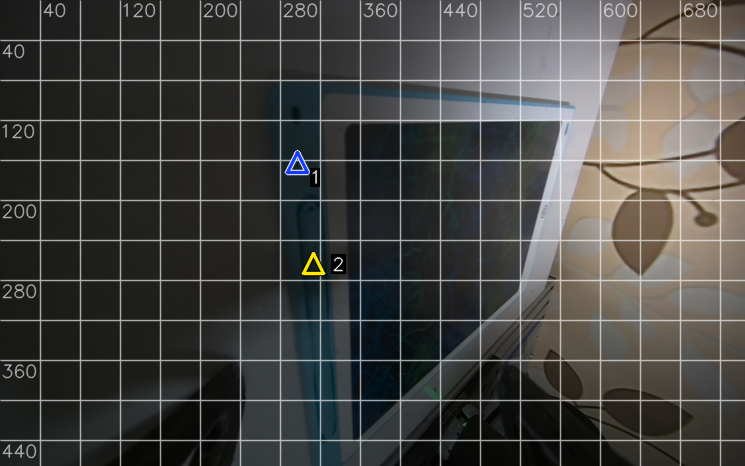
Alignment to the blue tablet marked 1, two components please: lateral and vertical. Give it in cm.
Left by 2.4 centimetres / up by 6.9 centimetres.

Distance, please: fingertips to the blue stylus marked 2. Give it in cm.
4.5 centimetres.

